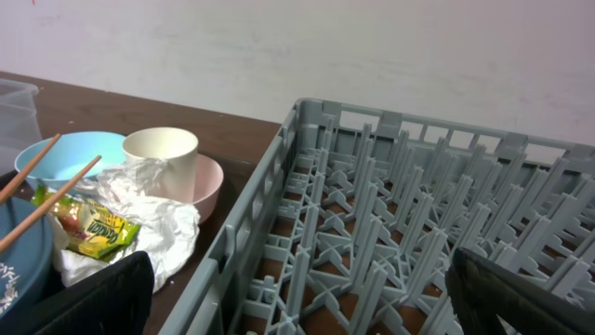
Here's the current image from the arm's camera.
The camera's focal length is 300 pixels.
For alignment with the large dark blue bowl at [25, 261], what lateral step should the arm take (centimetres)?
left: 21.4 centimetres

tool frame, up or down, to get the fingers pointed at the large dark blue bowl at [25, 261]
down

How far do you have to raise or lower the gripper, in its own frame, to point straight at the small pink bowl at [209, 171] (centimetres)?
down: 9.2 centimetres

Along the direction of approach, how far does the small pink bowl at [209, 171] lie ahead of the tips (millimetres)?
~269 millimetres

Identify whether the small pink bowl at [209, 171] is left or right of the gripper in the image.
left

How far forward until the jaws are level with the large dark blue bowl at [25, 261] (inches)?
~4.4 inches

